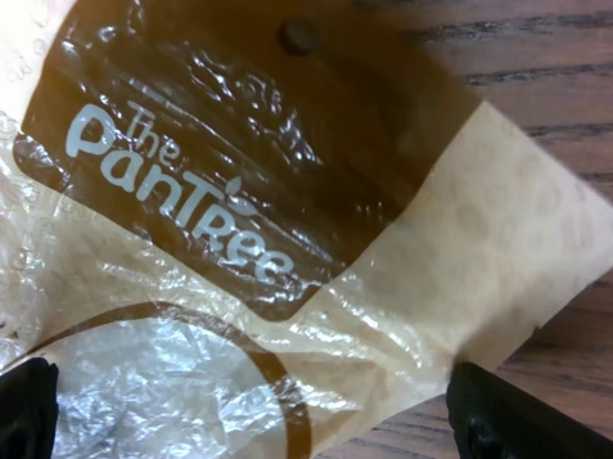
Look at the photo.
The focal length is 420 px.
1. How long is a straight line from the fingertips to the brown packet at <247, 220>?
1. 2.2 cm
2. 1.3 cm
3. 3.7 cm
3
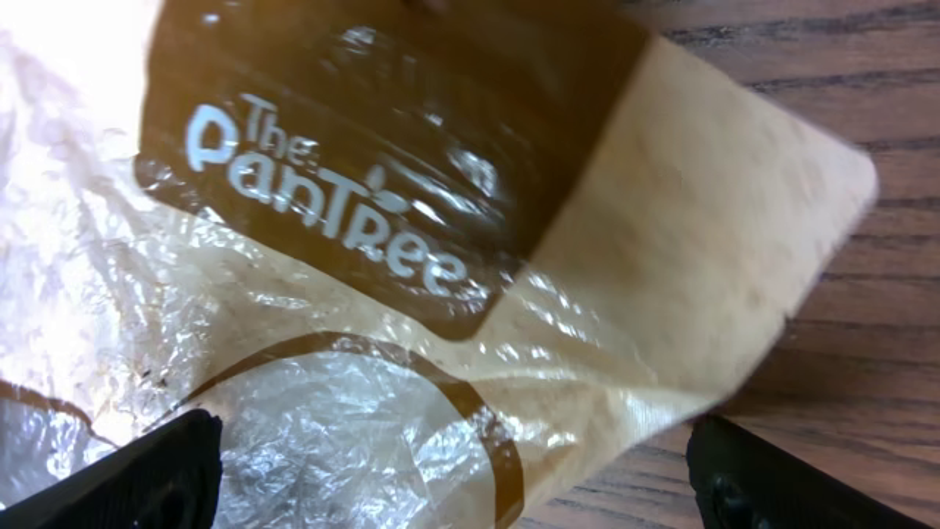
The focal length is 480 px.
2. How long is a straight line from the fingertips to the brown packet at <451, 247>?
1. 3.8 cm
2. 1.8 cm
1
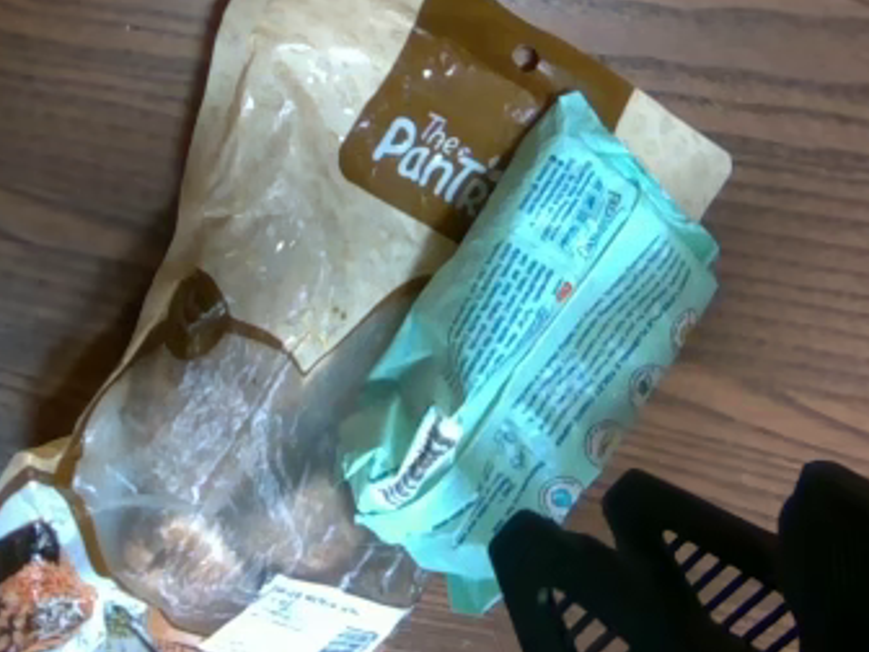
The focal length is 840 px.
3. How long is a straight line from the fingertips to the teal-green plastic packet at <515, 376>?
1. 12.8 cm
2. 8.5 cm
1
